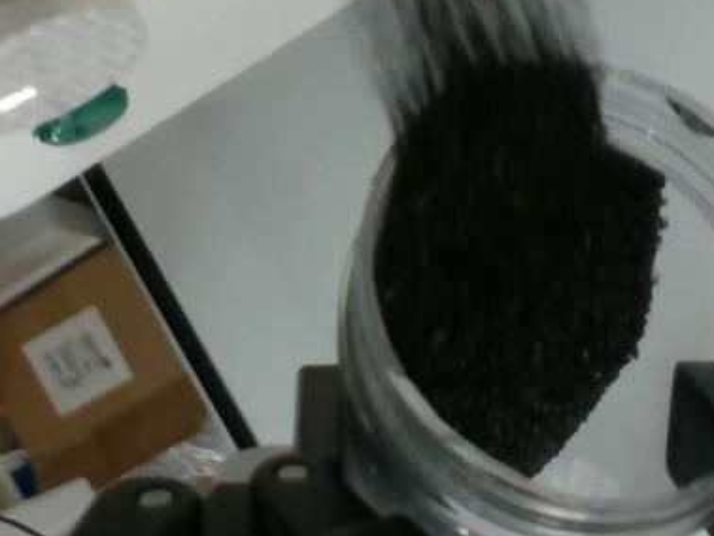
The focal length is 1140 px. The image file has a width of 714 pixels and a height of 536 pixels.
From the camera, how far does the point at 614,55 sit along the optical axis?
870 mm

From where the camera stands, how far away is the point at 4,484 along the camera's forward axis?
1099 millimetres

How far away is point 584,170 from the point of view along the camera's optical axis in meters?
0.185

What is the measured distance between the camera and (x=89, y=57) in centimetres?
33.4

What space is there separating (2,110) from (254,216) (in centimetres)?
61.2

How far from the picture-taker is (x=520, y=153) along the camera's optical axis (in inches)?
7.24

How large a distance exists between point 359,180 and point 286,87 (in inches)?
3.87

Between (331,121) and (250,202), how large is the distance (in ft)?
0.312

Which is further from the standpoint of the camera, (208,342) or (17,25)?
(208,342)

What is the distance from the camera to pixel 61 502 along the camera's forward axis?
107.1cm

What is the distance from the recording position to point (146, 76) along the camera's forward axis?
0.702 meters

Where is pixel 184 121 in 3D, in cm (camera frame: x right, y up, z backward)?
(-14.4, 12.2, -94.7)

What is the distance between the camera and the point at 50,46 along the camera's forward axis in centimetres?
31.4

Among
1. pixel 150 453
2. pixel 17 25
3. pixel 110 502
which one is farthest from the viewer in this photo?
pixel 150 453

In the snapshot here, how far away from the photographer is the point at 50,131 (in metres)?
0.424

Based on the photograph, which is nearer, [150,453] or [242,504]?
[242,504]

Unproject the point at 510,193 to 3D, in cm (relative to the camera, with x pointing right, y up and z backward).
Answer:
(2.5, 1.2, -18.4)

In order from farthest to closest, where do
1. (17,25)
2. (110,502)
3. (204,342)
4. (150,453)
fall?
1. (150,453)
2. (204,342)
3. (17,25)
4. (110,502)

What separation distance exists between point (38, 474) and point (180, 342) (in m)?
0.474

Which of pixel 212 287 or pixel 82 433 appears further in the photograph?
pixel 82 433

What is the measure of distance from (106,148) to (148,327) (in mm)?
529

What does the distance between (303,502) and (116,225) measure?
82.9 cm

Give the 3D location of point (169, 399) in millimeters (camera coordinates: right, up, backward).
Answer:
(-212, -149, -1285)
